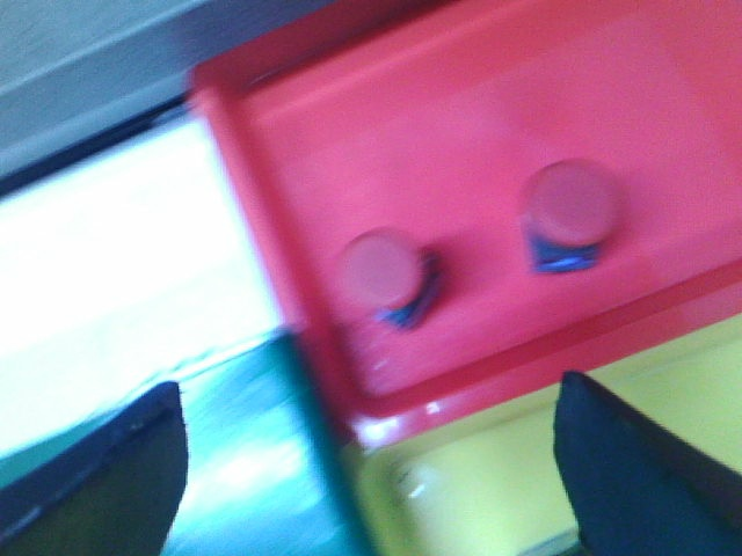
**Question:** Say someone nudges the red button at (573, 202) straight away from the middle of the picture. Would it slide right or left?
**Answer:** Right.

**Question:** Someone who gets it right says the red button at (573, 202) is on which side of the gripper in the camera view, right or left?
**Answer:** Right.

